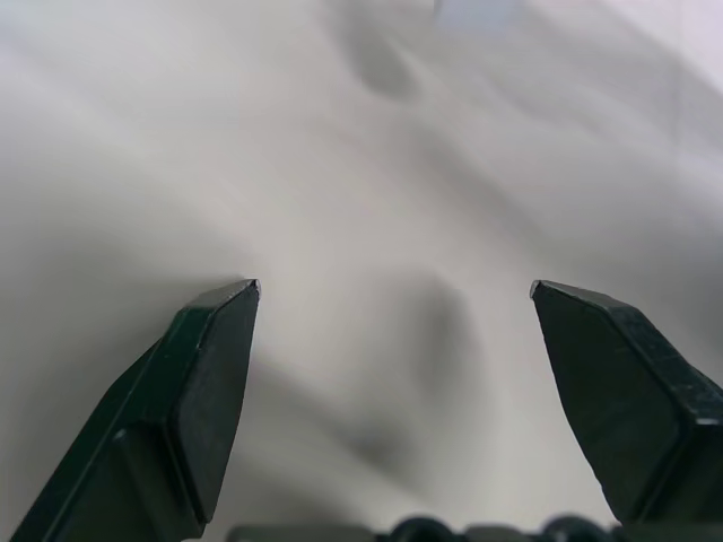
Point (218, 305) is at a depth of 7.6 centimeters.
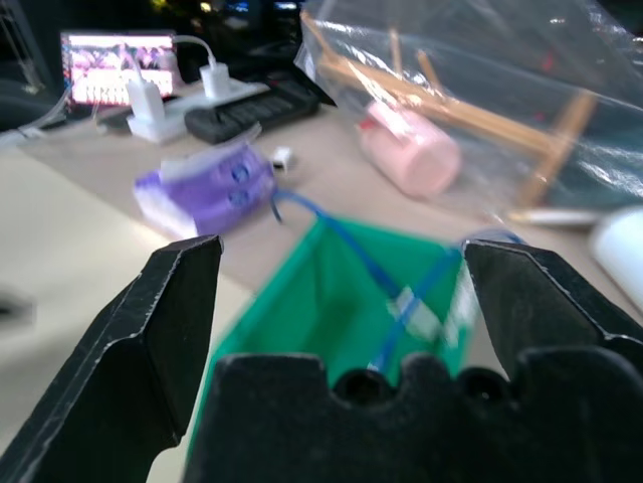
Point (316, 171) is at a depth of 50.5 centimeters.
